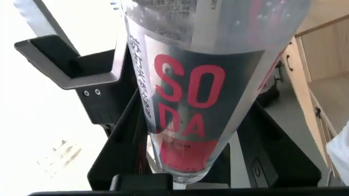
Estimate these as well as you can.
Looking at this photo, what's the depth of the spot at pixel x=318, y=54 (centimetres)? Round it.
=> 82 cm
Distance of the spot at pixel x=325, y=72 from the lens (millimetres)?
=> 841 mm
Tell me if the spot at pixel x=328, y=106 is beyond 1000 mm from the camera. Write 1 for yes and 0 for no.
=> 0
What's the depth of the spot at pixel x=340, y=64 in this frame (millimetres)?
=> 806 mm
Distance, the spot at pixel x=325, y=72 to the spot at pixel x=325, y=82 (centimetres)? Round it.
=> 5 cm
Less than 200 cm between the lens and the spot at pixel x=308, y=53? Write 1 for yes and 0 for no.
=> 1
